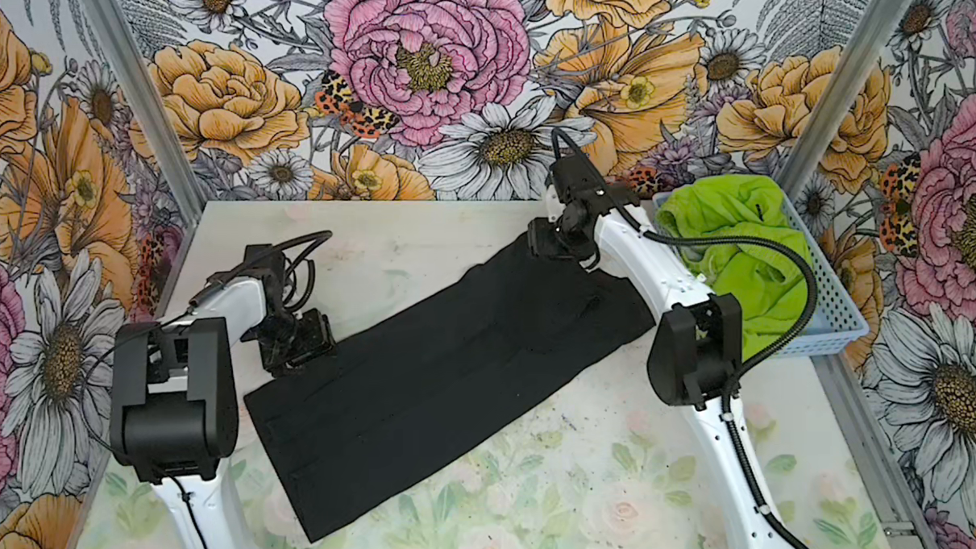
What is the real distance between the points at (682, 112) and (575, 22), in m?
0.28
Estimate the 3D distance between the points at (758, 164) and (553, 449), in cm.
71.8
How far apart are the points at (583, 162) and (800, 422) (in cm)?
52.7
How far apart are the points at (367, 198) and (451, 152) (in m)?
0.21
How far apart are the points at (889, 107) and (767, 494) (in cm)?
66.5
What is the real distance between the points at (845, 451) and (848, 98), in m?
0.58
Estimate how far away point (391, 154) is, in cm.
117.8
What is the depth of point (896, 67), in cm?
94.8
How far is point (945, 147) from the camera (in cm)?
85.6
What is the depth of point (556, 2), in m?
0.96
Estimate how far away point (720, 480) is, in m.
0.69
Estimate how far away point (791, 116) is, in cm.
112.6
